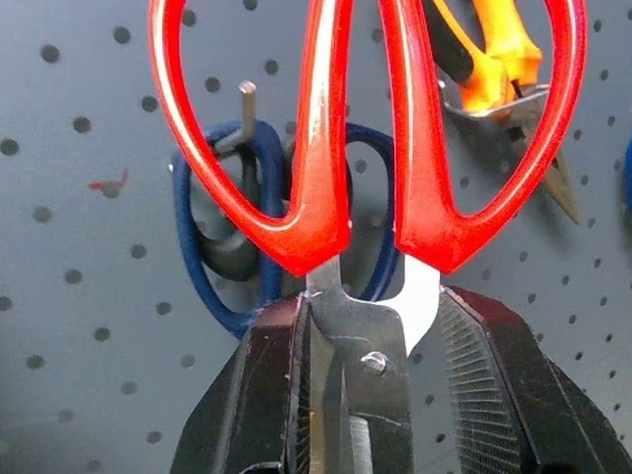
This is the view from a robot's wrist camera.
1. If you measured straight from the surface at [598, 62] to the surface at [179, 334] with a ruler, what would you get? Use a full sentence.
Going straight from the surface at [598, 62] to the surface at [179, 334] covers 24 cm.
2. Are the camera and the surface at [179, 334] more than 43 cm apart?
No.
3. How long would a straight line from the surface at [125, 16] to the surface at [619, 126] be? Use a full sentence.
The surface at [125, 16] and the surface at [619, 126] sit about 24 cm from each other.
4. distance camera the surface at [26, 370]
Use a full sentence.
The surface at [26, 370] has a depth from the camera of 19 cm.
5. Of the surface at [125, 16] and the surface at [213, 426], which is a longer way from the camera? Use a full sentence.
Between the surface at [125, 16] and the surface at [213, 426], the greater distance from the camera belongs to the surface at [125, 16].
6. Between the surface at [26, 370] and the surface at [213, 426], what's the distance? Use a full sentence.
A straight line from the surface at [26, 370] to the surface at [213, 426] would be 15 cm long.
